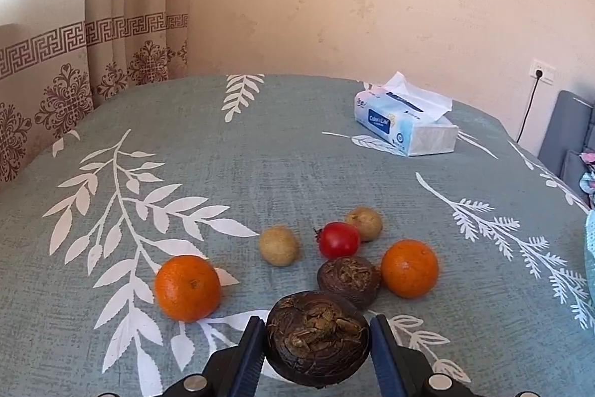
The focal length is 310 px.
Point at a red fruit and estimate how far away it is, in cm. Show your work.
Position in the image: (339, 240)
Endpoints: (318, 243), (359, 235)
Apparent size = sqrt((359 - 318)^2 + (243 - 235)^2) = 42 px
Actual size ≈ 2.9 cm
Distance = focal length * actual size / apparent size = 310 * 2.9 / 42 = 21.4 cm
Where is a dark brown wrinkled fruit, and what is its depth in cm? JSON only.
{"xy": [316, 331], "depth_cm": 10.6}
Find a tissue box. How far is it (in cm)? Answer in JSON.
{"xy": [405, 115], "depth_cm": 34.6}
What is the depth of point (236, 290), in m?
0.19
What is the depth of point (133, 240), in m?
0.21
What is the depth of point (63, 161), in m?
0.27
